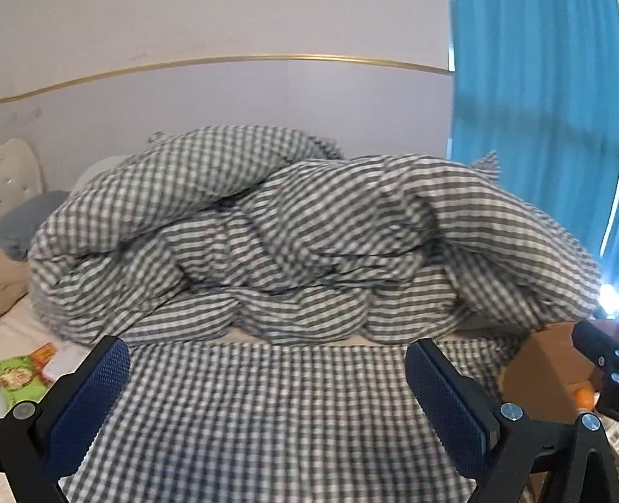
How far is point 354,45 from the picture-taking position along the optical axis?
1171mm

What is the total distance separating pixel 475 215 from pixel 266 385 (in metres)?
0.44

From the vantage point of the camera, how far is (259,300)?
61.3 centimetres

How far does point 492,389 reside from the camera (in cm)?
50.5

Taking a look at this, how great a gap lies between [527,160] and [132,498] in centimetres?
200.8

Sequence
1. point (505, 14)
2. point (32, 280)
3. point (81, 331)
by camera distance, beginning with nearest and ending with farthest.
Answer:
1. point (32, 280)
2. point (81, 331)
3. point (505, 14)

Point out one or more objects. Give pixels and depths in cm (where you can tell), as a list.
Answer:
- green snack packet (15, 375): 38.7 cm
- crumpled checked duvet (296, 246): 55.8 cm
- orange fruit (583, 398)
- flat checked sheet (269, 427): 45.0 cm

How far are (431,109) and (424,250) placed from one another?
0.97 metres

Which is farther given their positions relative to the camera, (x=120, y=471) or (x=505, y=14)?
(x=505, y=14)

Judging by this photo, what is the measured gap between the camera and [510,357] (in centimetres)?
56.2

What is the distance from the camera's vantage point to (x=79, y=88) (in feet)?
3.69

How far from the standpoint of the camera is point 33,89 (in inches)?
42.43

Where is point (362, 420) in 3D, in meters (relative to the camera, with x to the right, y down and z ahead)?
(0.088, 0.259, 0.472)

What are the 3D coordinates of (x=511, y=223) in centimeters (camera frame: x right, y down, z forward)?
(32.0, -4.0, 46.0)

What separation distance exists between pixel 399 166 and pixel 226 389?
462 millimetres

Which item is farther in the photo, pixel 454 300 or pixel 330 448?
pixel 454 300

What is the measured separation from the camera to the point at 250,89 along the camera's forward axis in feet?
4.04

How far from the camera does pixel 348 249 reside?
564 millimetres
